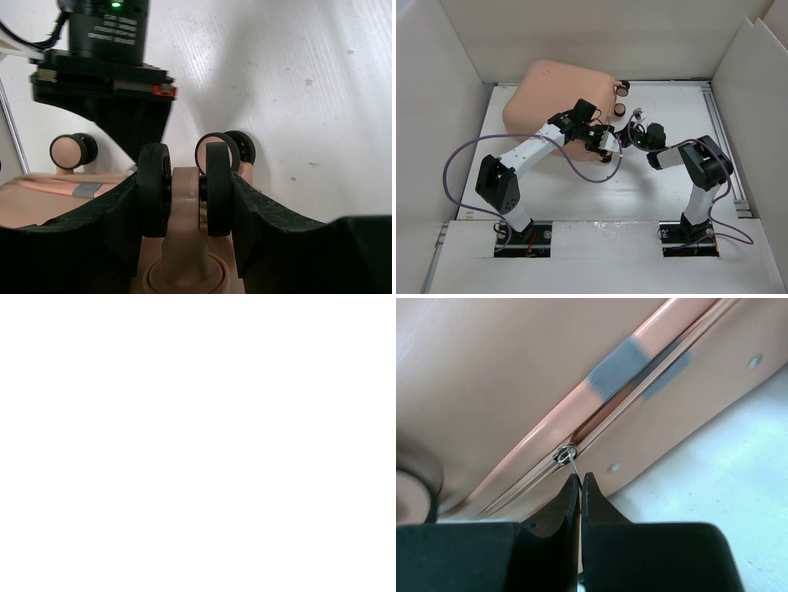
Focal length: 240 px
Could you check which is nearer to the camera, point (686, 338) or point (746, 454)? -> point (686, 338)
How far is point (606, 390) from where the picture was taken in inches? Roughly is fine. Write numbers in words. -> five inches
Range to point (721, 483) in inches? Roughly is fine. Write numbers in words. -> seven inches
From point (686, 338), how far is point (583, 361) in inches? Roughly is fine. Write numbers in words. -> two inches
depth check: point (714, 533) beyond point (583, 361)? -> no
